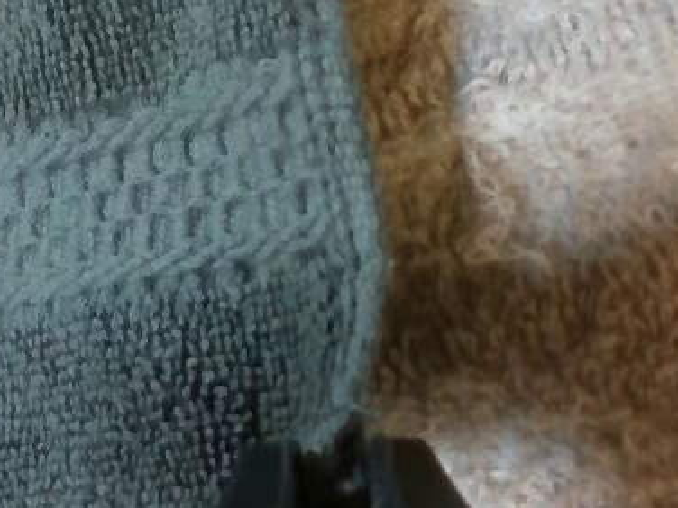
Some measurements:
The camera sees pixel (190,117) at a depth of 5.4 inches.
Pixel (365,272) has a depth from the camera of 4.9 inches.
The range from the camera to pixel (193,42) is 5.4 inches.
